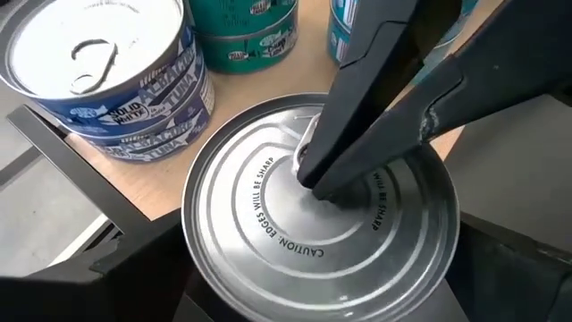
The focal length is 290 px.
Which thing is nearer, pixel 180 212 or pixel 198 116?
pixel 180 212

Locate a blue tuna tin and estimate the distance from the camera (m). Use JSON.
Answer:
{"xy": [106, 80], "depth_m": 0.125}

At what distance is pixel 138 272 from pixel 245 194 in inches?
1.48

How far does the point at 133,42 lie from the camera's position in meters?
0.134

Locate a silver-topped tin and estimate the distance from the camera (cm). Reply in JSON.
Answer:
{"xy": [267, 233], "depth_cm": 8.8}

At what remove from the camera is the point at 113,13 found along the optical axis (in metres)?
0.143

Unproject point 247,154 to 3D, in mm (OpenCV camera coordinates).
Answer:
(-15, -3, 102)

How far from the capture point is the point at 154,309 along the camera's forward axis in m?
0.074

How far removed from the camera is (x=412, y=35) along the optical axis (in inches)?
3.40

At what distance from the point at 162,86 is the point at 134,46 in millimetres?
21

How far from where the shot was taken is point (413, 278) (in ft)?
0.262

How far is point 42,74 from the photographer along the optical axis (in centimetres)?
12.7

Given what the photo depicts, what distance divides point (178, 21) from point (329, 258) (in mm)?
129

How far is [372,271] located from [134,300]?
0.201ft

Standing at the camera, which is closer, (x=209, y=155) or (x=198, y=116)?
(x=209, y=155)

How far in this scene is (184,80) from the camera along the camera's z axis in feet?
0.496

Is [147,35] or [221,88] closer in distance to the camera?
[147,35]

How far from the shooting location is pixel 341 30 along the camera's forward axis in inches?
7.02

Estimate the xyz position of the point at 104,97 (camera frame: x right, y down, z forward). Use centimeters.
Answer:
(-7.9, -2.8, 12.3)
